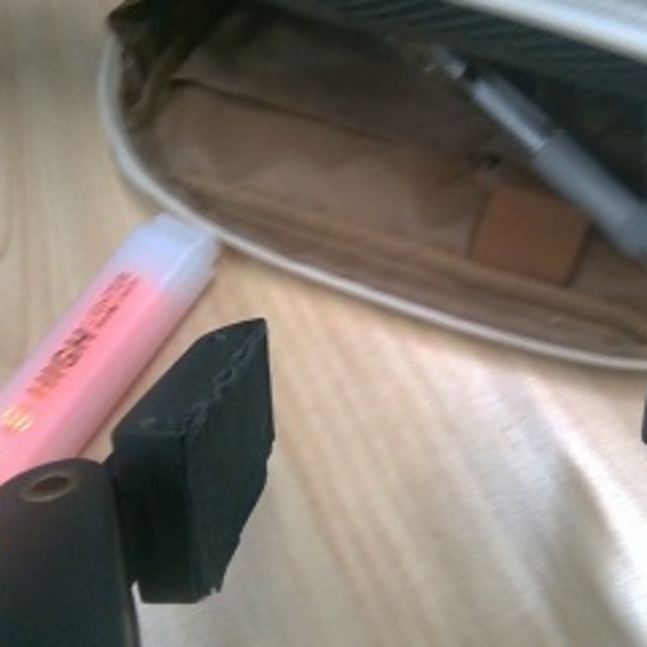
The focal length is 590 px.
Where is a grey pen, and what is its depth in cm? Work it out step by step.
Position in the image: (562, 163)
Edge pixels: (554, 184), (583, 152)
Apparent size = sqrt((583 - 554)**2 + (184 - 152)**2) = 43 px
Real size ~ 1.1 cm
Depth = focal length * real size / apparent size = 590 * 1.1 / 43 = 15.1 cm
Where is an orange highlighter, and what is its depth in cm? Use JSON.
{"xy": [41, 419], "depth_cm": 13.6}
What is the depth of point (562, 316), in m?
0.146
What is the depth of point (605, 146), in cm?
16.5
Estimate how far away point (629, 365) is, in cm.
14.1
